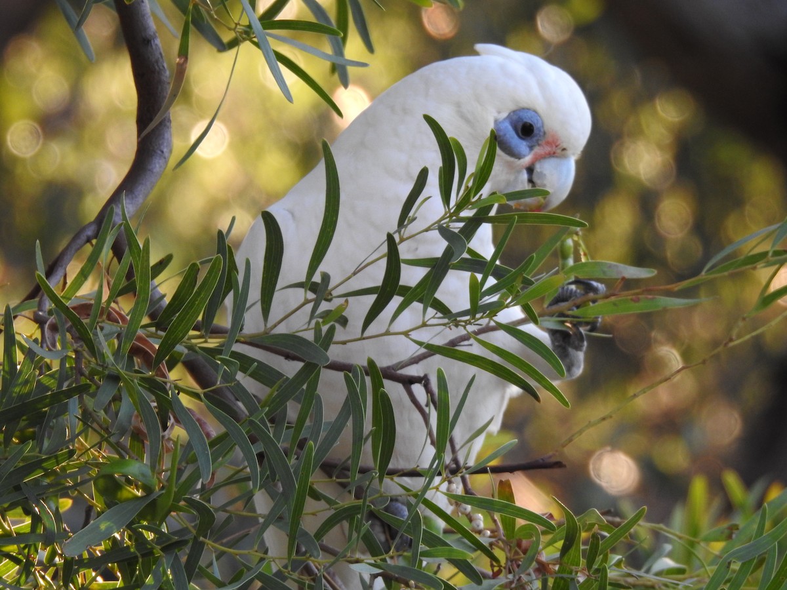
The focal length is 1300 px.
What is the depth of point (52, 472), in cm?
44.8
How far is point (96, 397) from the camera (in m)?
0.437
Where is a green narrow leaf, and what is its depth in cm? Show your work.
Position in the image: (327, 214)
Edge pixels: (308, 283), (327, 143)
Span in the image = sqrt((327 - 308)^2 + (283 - 143)^2) = 141 px
Physical span ≈ 5.2 cm
Distance from the camera = focal length * physical span / span in the image = 1300 * 5.2 / 141 = 47.9 cm
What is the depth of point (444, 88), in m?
0.708
